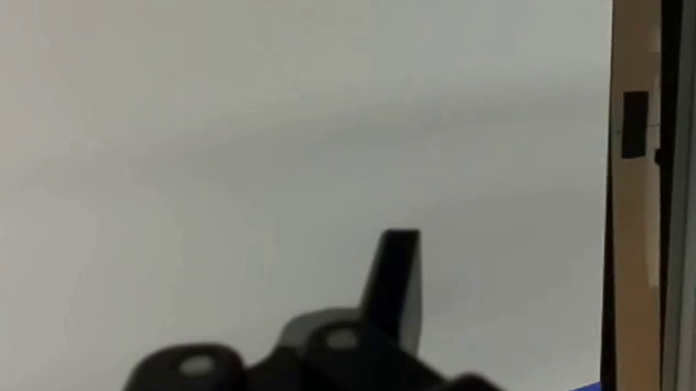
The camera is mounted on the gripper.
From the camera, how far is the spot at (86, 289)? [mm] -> 371 mm.
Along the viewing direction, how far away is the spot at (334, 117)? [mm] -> 375 mm.
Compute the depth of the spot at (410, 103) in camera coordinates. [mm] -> 383 mm.
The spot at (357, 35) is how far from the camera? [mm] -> 365 mm.
